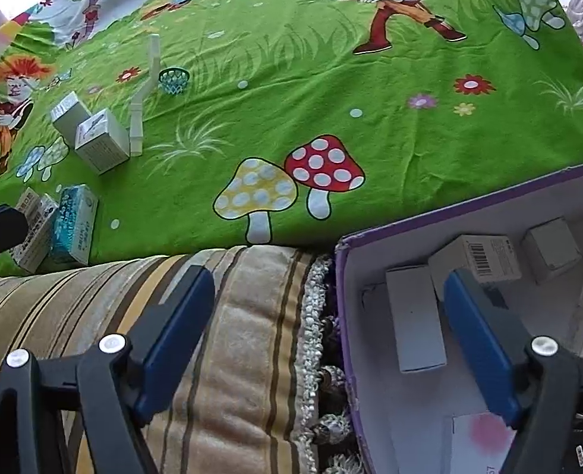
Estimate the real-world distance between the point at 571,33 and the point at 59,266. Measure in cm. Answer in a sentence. From the point at 571,33 to the point at 59,266 it is 53.7 centimeters.
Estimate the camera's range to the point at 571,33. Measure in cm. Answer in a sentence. The distance from the camera to the point at 571,33 is 23.2 centimeters.
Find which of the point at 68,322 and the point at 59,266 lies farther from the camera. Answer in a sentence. Looking at the point at 68,322 and the point at 59,266, the one further back is the point at 59,266.
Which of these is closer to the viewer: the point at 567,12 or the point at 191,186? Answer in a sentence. Of the point at 191,186 and the point at 567,12, the one nearer the lens is the point at 191,186.
